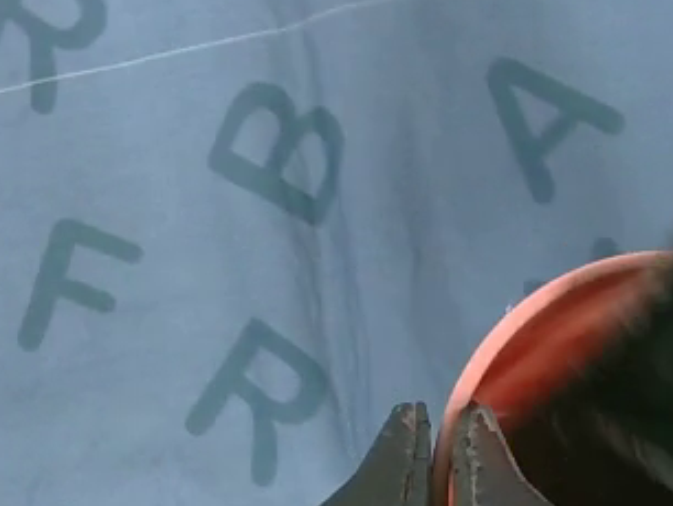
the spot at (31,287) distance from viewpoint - 0.374 m.
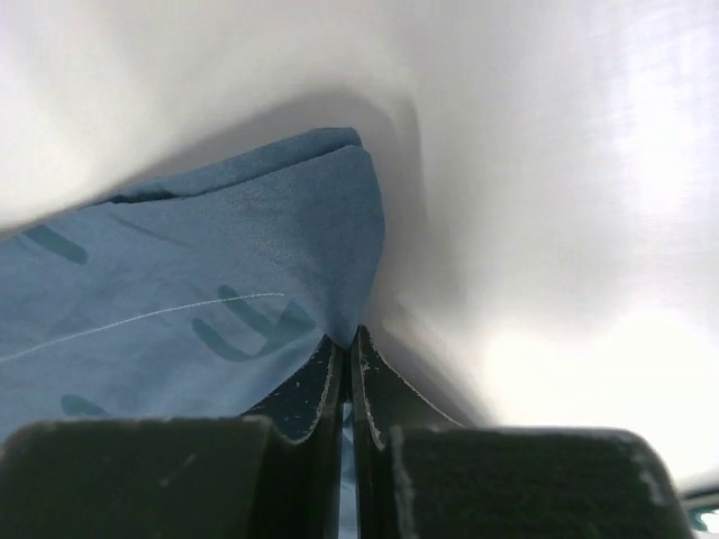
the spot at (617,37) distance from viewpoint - 0.085 m.
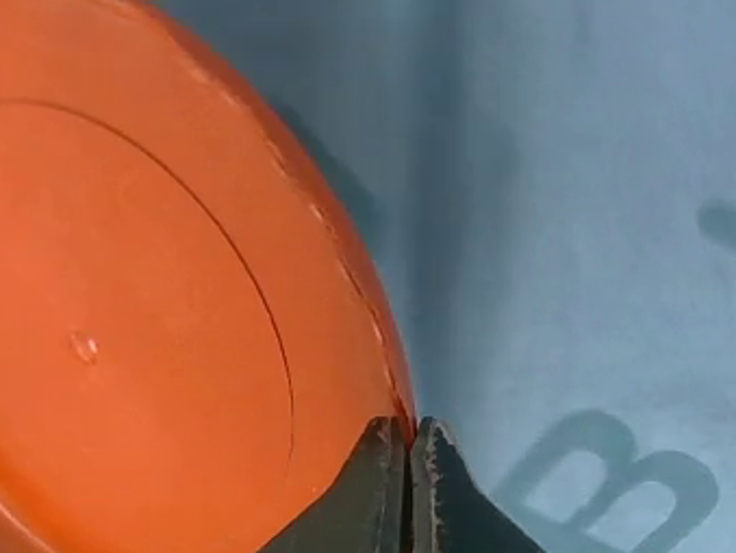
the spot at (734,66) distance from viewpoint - 0.182 m.
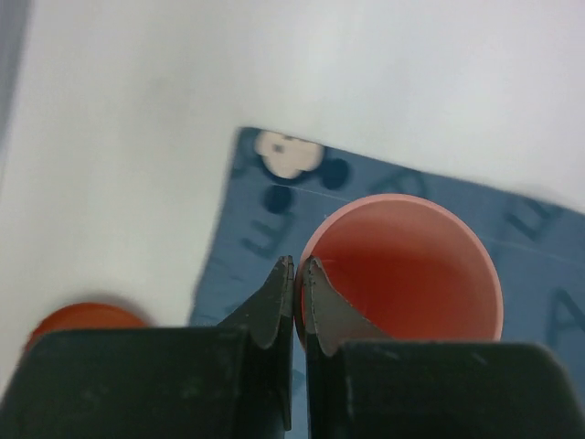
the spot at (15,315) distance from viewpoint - 0.413 m.
